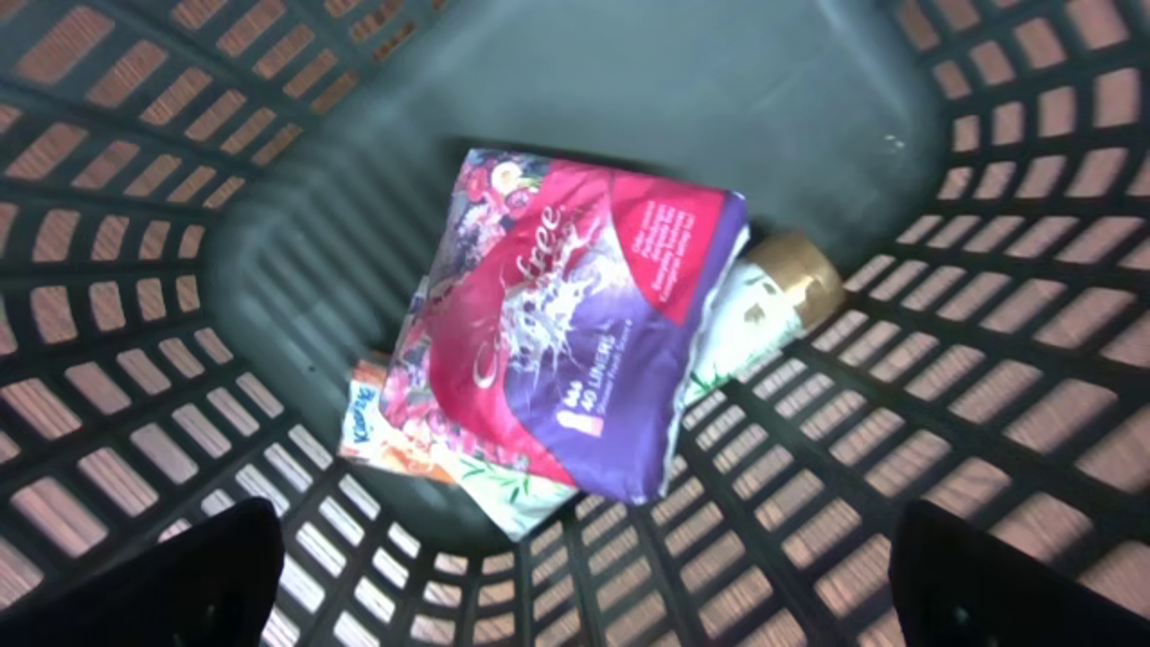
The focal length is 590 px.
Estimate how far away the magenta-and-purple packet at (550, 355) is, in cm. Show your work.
Real size ≈ 12.9 cm
Edges: (513, 469), (611, 170)
Size in pixels = √((611 - 513)² + (469 - 170)²) = 315 px
Distance from the camera = focal length × real size / size in pixels = 590 × 12.9 / 315 = 24.2 cm
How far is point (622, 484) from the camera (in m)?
0.219
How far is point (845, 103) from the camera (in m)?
0.312
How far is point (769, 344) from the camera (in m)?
0.274
